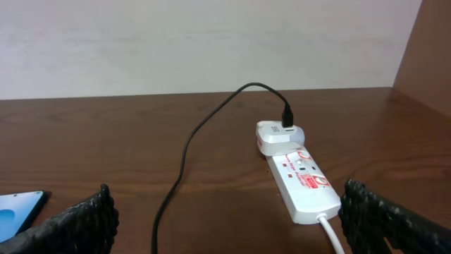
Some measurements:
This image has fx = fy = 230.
In the left-right direction, the socket is displaced from the claw by 10.4 cm right.
The separation between the fingertips and the white plug measures 25.4 cm.
The distance separating the phone from the fingertips is 32.3 cm.
The camera sees the socket at a depth of 30.2 cm.
